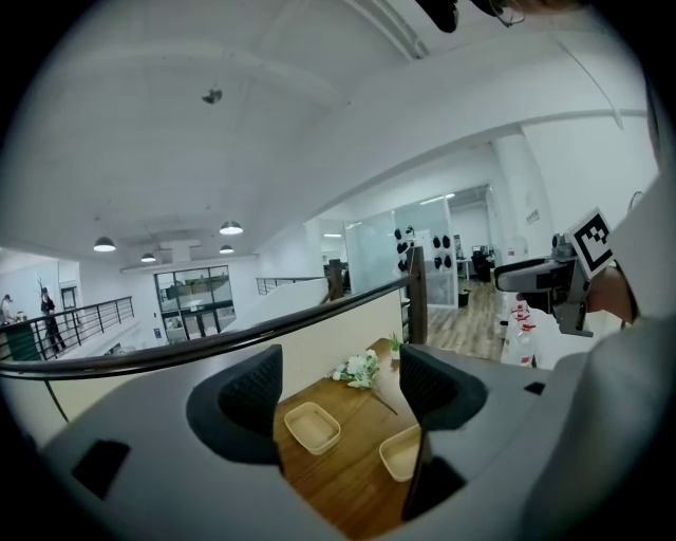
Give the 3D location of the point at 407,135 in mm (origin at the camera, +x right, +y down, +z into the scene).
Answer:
(680, -1353, 1276)

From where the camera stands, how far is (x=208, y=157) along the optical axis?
2.095 meters

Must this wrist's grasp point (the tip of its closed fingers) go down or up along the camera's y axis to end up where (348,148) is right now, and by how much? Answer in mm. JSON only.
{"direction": "up", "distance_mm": 1672}

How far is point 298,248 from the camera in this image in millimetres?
3816

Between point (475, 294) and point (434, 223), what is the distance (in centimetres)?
226.9

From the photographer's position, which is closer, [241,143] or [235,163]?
[241,143]

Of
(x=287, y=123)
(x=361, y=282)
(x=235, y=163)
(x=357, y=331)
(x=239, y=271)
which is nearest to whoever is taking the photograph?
(x=357, y=331)

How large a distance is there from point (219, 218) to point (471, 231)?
308.88 inches

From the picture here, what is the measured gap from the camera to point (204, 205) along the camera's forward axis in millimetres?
3306

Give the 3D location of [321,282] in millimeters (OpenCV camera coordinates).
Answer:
(-307, 239, 2576)

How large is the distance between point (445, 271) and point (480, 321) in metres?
1.202

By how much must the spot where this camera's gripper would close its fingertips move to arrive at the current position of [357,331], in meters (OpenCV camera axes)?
(0.078, 0.267, 0.661)

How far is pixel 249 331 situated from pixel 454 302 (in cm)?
356.8

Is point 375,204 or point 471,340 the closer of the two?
point 471,340

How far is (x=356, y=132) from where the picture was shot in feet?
5.589

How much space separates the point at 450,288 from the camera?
2.868m

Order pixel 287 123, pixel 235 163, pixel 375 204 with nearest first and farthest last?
pixel 287 123 → pixel 235 163 → pixel 375 204

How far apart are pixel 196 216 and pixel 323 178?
157.95 inches

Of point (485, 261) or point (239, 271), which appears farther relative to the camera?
point (239, 271)

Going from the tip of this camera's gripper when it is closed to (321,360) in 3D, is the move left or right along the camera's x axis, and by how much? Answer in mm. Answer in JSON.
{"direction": "left", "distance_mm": 87}

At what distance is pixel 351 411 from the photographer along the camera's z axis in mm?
418

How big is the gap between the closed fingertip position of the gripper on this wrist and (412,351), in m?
0.046

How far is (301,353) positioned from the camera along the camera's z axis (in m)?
0.562

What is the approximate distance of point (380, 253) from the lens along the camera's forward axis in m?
4.025

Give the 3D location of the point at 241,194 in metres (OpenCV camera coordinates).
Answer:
(-2.523, -1.867, 3.466)

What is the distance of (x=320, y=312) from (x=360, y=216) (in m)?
4.011

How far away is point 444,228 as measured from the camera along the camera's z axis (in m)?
2.819
